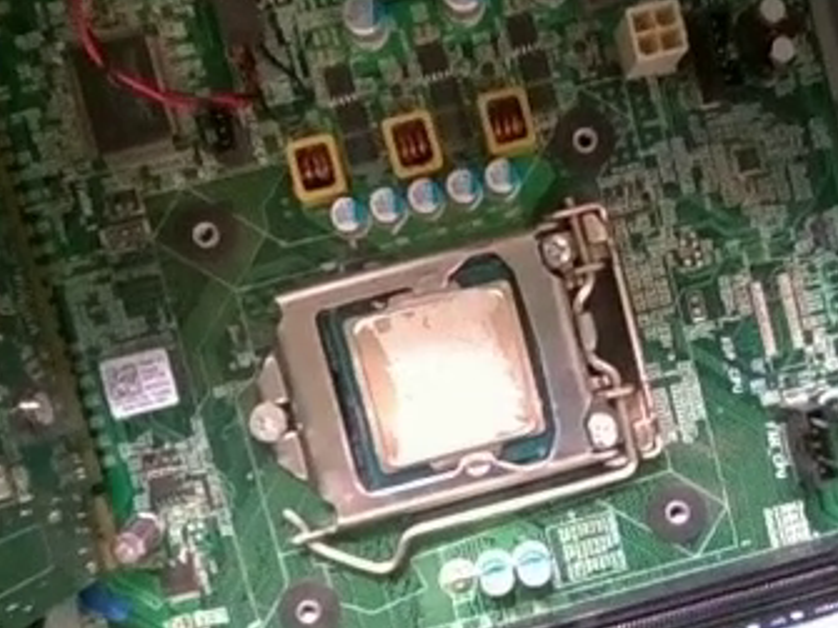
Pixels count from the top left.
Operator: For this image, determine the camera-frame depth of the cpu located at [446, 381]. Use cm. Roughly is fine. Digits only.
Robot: 19
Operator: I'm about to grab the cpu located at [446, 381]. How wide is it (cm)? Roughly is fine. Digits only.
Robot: 3
